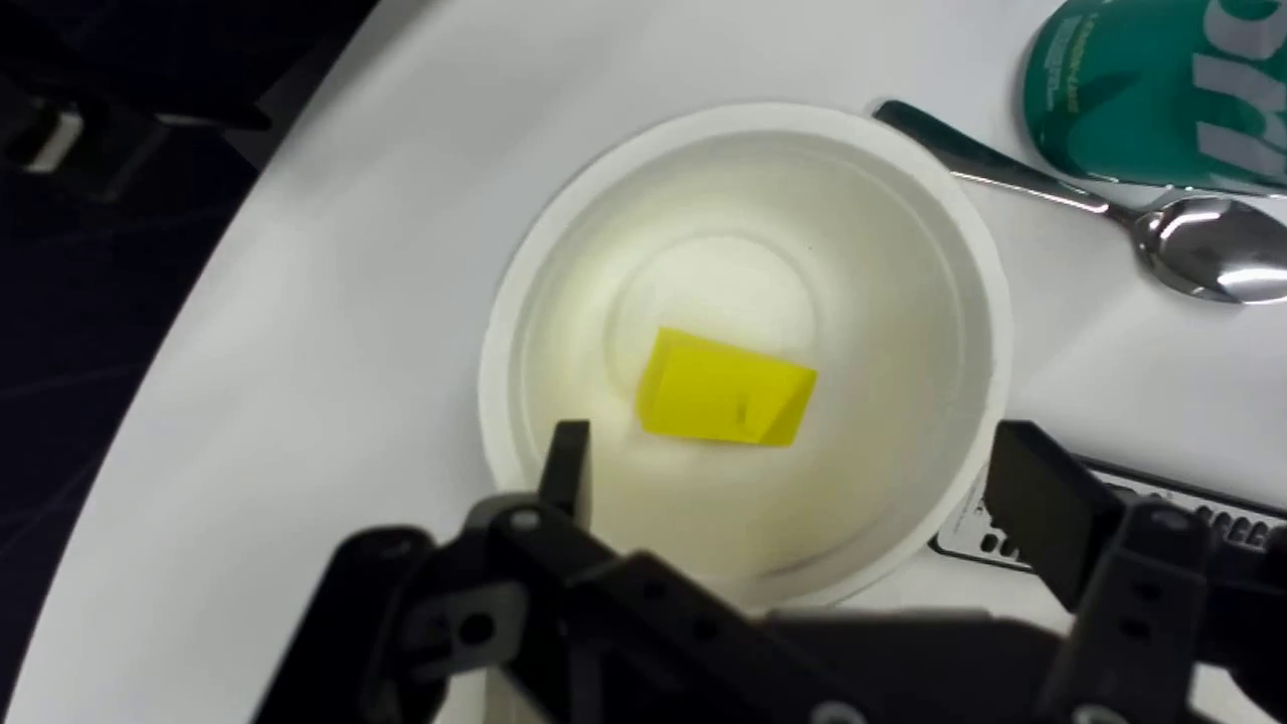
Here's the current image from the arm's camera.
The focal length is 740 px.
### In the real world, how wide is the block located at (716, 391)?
3.5 centimetres

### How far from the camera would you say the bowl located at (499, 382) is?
22.0 centimetres

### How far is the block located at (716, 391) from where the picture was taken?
26.0 centimetres

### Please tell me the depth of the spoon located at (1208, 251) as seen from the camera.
28.1 centimetres

